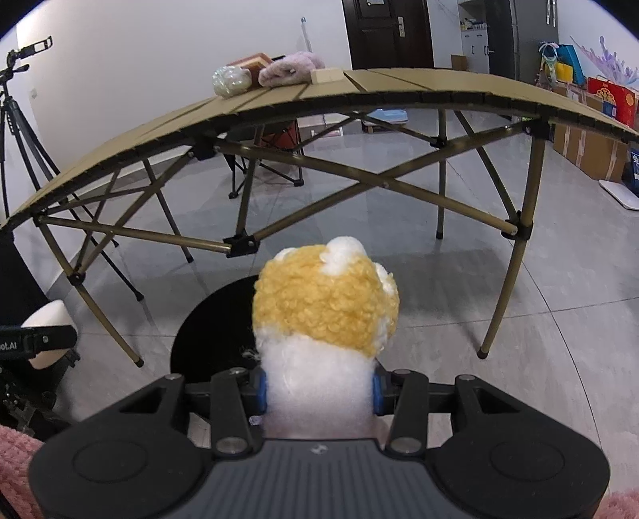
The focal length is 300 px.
Tell me how much more distant the bin located at 216,322 is than the table located at 399,86. 0.185 meters.
In three-dimensional space, how far apart are the bin located at 216,322 and the plush toy located at 326,316? 0.344 meters.
For this image, determine the depth of the plush toy located at 326,316. 0.099 meters.
